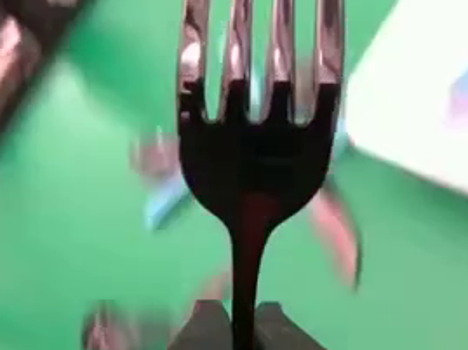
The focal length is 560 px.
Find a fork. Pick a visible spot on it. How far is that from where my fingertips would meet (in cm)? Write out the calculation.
Where the fingertips would meet: pixel (236, 320), depth ≈ 10.9 cm
Fork: pixel (256, 159), depth ≈ 9.1 cm
Ahead = object depth − fingertip depth = 9.1 − 10.9 = -1.8 cm
Right of the fingertips ≈ 0.2 cm
Down from the fingertips ≈ -2.9 cm
Distance = √(ahead² + right² + down²) = √((-1.8)² + 0.2² + (-2.9)²) = 3.4 cm
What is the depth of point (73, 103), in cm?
56.0
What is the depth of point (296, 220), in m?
0.326
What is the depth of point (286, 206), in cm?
9.3
